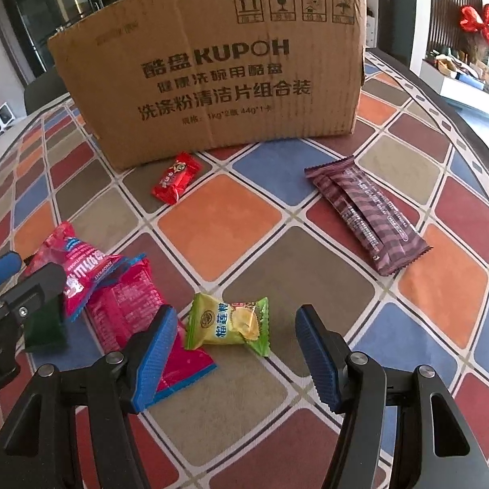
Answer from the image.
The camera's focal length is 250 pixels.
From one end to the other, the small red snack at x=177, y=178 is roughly 4.1cm.
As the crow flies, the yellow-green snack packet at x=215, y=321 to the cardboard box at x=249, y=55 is 16.6cm.
